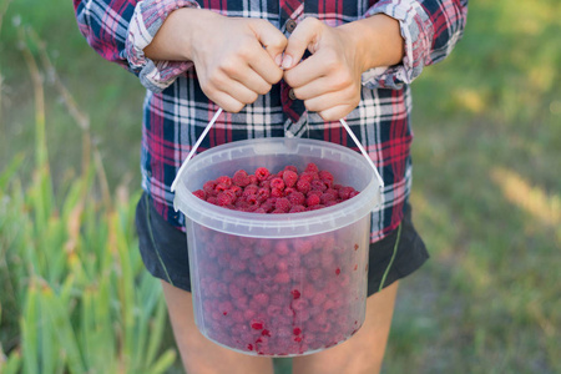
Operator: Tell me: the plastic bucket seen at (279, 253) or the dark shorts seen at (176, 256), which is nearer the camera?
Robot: The plastic bucket.
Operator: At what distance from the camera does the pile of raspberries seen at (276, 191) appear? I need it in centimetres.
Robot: Approx. 104.9 cm.
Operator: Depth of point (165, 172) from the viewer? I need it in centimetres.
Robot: Approx. 118.5 cm.
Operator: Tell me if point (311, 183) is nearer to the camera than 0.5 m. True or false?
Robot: False.
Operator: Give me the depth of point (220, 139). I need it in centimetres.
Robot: Approx. 115.4 cm.
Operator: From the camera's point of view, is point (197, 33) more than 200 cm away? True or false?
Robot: False.
